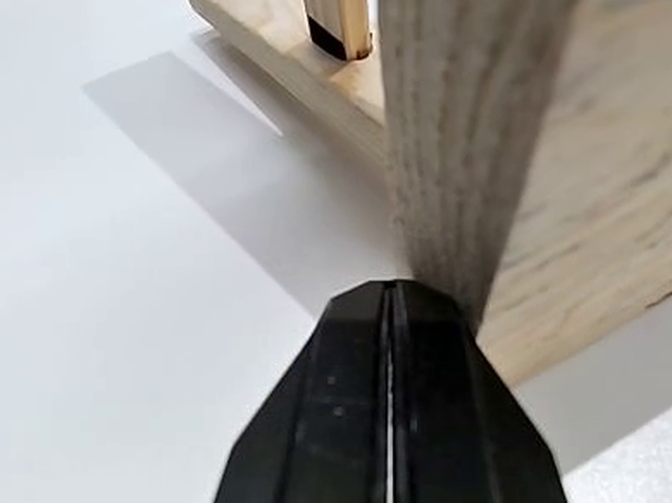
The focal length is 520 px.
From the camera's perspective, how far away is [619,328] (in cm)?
13.7

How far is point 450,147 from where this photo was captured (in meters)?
0.065

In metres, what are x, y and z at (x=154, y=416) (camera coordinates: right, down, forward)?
(-0.051, 0.046, 0.151)

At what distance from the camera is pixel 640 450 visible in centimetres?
11.7

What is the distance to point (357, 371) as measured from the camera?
2.68 inches

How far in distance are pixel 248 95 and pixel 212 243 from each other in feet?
0.268

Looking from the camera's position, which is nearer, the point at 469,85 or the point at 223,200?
the point at 469,85

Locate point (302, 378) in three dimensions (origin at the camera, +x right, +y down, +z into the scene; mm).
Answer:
(-4, 17, 68)

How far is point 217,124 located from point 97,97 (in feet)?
0.226

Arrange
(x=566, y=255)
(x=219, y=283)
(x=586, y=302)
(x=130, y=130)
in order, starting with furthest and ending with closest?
(x=130, y=130), (x=219, y=283), (x=586, y=302), (x=566, y=255)

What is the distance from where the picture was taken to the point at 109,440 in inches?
5.89

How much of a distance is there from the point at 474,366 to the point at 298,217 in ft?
0.415

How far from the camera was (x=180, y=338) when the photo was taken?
0.166 meters

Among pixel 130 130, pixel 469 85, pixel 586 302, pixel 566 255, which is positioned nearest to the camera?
pixel 469 85

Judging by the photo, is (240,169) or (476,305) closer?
(476,305)

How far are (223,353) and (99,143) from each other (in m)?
0.127

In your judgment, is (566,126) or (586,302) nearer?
(566,126)

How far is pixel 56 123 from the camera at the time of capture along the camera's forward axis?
0.828ft

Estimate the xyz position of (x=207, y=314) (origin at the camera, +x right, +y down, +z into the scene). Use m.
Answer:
(-0.040, 0.020, 0.169)

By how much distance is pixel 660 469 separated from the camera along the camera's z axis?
0.373ft

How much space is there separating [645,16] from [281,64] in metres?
0.164

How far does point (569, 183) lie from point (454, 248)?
1.8cm

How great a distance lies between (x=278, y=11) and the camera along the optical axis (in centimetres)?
20.9
